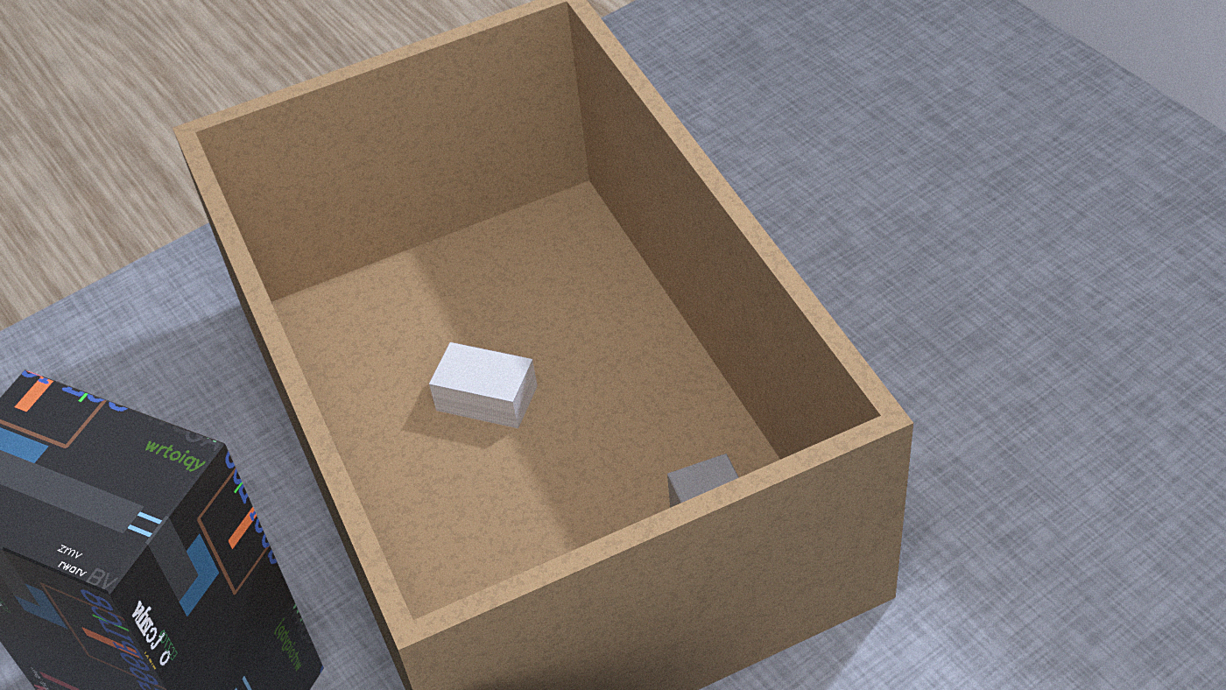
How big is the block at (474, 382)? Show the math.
Physical span ≈ 4.6 cm
Edge pixels: (435, 374), (532, 395)
Span in pixels = √((532 - 435)² + (395 - 374)²) = 99 px
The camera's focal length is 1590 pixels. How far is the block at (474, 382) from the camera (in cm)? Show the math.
Distance from the camera = focal length · physical span / span in pixels = 1590 · 4.6 / 99 = 73.9 cm
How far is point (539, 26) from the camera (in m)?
0.756
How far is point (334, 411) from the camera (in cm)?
75.2
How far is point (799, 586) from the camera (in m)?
0.622
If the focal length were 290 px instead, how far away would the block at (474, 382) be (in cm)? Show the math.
Distance from the camera = focal length · physical span / span in pixels = 290 · 4.6 / 99 = 13.5 cm
